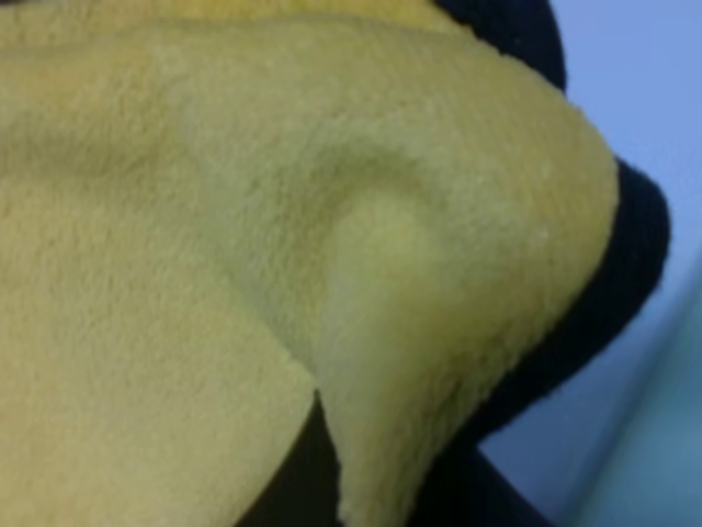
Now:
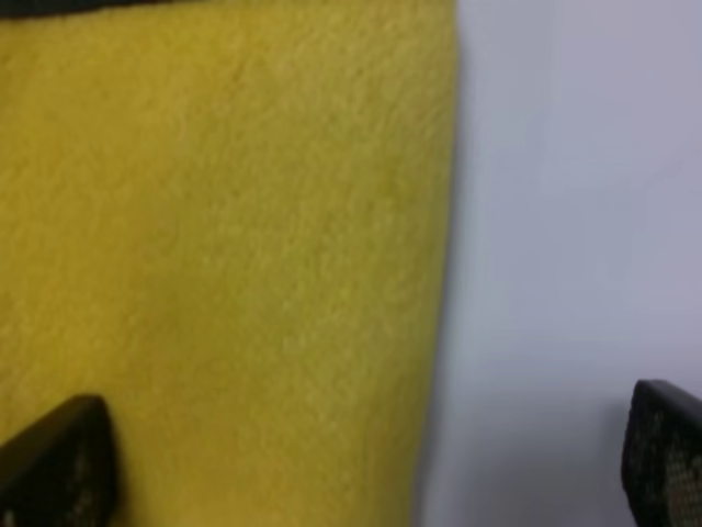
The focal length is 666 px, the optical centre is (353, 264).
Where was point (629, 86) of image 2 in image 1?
out of view
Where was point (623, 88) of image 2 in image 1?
out of view
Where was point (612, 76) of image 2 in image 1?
out of view
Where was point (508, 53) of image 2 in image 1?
out of view
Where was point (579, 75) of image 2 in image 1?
out of view
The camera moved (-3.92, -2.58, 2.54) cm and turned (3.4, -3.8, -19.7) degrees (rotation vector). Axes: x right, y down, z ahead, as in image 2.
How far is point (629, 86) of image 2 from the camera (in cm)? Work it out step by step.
Match in image 1: out of view, so can't triangulate
Depth by eye ≈ 13.4 cm
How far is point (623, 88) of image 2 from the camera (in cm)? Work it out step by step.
Match in image 1: out of view, so can't triangulate
Depth by eye ≈ 13.4 cm
